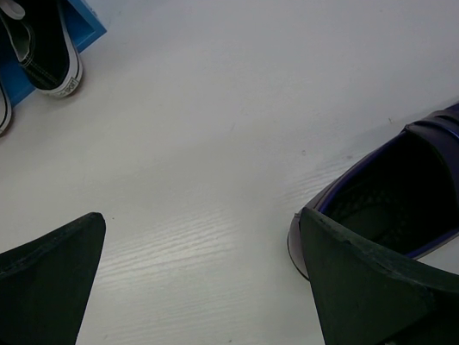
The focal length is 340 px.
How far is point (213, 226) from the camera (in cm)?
36.1
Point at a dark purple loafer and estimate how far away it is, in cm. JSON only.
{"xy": [414, 194], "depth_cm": 29.5}
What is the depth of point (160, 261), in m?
0.366
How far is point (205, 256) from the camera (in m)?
0.355
